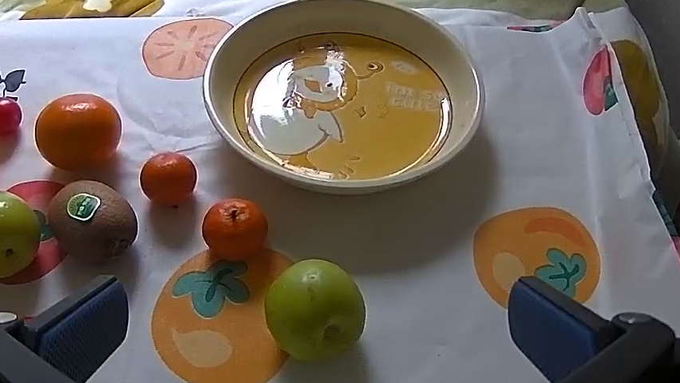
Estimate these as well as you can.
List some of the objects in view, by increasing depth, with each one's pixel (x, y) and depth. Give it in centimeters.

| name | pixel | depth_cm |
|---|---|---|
| green apple | [314, 310] | 28.7 |
| brown kiwi | [91, 221] | 32.9 |
| orange fruit | [235, 229] | 34.0 |
| orange fruit | [168, 178] | 36.5 |
| orange fruit | [76, 132] | 37.1 |
| orange fruit | [182, 49] | 48.5 |

